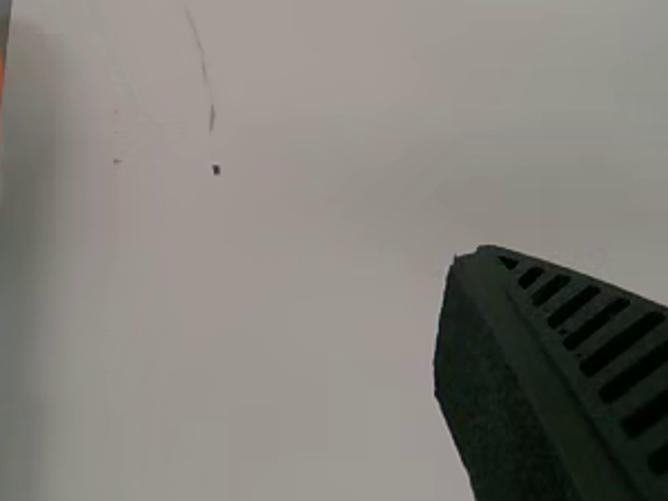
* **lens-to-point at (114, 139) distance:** 49.4 centimetres
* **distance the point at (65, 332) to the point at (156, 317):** 4.9 centimetres
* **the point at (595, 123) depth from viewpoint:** 54.6 centimetres
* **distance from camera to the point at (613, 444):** 8.6 centimetres
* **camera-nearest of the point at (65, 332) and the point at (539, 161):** the point at (65, 332)
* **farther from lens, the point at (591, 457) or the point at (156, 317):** the point at (156, 317)
